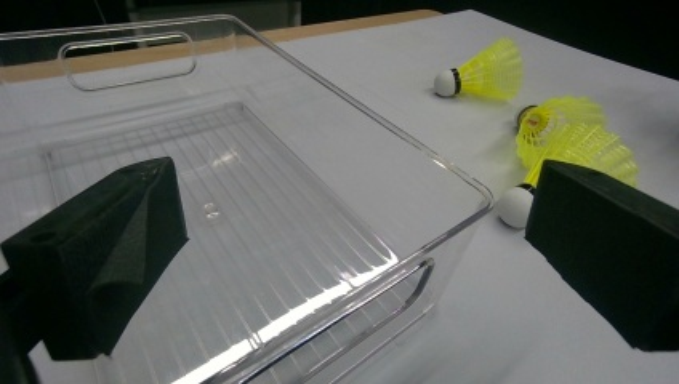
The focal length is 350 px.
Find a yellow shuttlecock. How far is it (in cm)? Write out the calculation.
Location: (489, 76)
Edge pixels: (470, 59), (492, 98)
Size in pixels = sqrt((492 - 470)^2 + (98 - 59)^2) = 45 px
Physical size: about 4.8 cm
Distance from the camera = focal length * physical size / size in pixels = 350 * 4.8 / 45 = 37.3 cm
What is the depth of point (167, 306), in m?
0.172
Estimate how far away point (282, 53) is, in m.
0.226
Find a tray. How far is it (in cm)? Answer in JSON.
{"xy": [333, 212], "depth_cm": 23.2}
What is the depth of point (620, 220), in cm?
6.5
